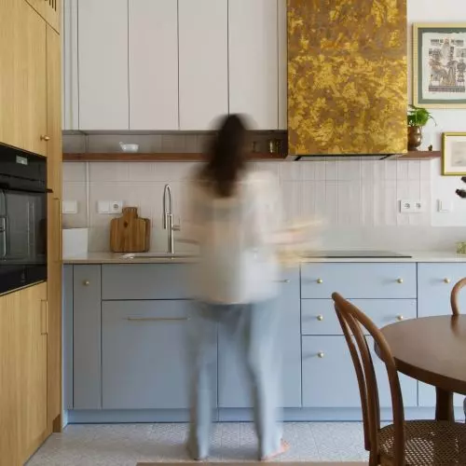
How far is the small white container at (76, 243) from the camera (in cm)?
326.2
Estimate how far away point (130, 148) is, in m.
3.39
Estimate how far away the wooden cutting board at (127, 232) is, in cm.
348.0
